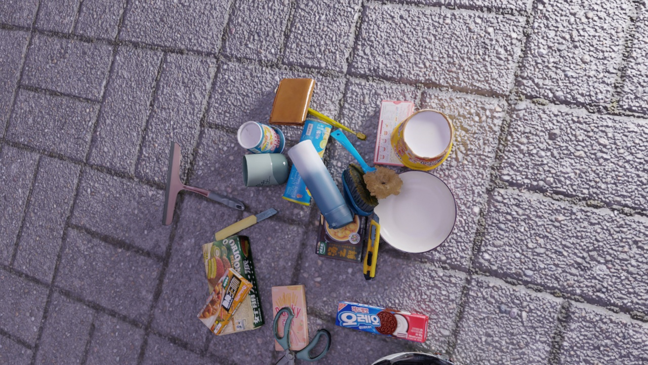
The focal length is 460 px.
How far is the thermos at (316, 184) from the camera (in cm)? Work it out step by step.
Edge pixels: (297, 144), (344, 226)
Real size across the view ≈ 22.2 cm
Apparent size = √((344 - 297)² + (226 - 144)²) = 95 px
Depth = focal length · real size / apparent size = 460 · 22.2 / 95 = 107.5 cm
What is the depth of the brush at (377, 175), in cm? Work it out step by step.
Edge pixels: (338, 129), (385, 198)
Real size across the view ≈ 19.9 cm
Apparent size = √((385 - 338)² + (198 - 129)²) = 83 px
Depth = focal length · real size / apparent size = 460 · 19.9 / 83 = 110.3 cm
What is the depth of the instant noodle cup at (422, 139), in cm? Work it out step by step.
Edge pixels: (390, 139), (453, 139)
Real size across the view ≈ 14.0 cm
Apparent size = 453 - 390 = 63 px
Depth = focal length · real size / apparent size = 460 · 14.0 / 63 = 102.2 cm
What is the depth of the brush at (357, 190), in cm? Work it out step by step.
Edge pixels: (347, 166), (370, 214)
Real size across the view ≈ 12.7 cm
Apparent size = √((370 - 347)² + (214 - 166)²) = 53 px
Depth = focal length · real size / apparent size = 460 · 12.7 / 53 = 110.2 cm
